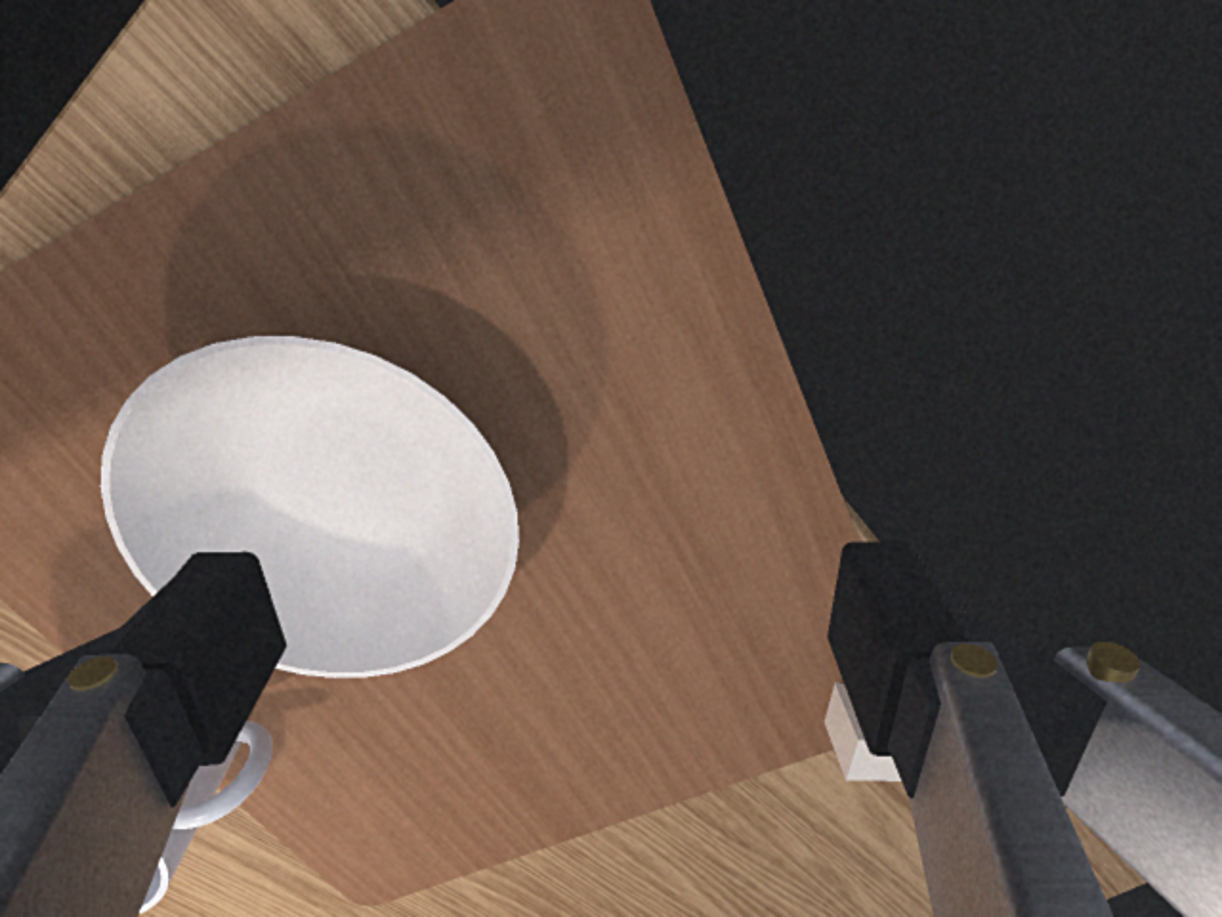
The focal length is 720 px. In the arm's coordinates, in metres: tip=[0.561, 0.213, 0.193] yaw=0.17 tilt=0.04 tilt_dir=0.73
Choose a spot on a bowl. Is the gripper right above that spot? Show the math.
Bowl: at (317, 497)
Spot straight below the gripper: (572, 269)
Error right in the picture ≈ -0.116 m
Error up in the picture ≈ -0.096 m
Picture right, in the arm's axes = (cos(yaw), sin(yaw)) = (cos(0.17), sin(0.17)) = (0.986, 0.169)
Picture up, in the arm's axes = (-sin(yaw), cos(yaw)) = (-0.169, 0.986)
Move = error right · picture right + error up · picture up = -0.116 · (0.986, 0.169) + (-0.096) · (-0.169, 0.986) = (-0.098, -0.114) m
Target = tip + move = (0.561, 0.213) + (-0.098, -0.114) = (0.463, 0.099) m
Distance to move = √((-0.098)² + (-0.114)²) = 0.150 m
Lined up (within 0.02 m)? 0.150 ≥ 0.02, so no
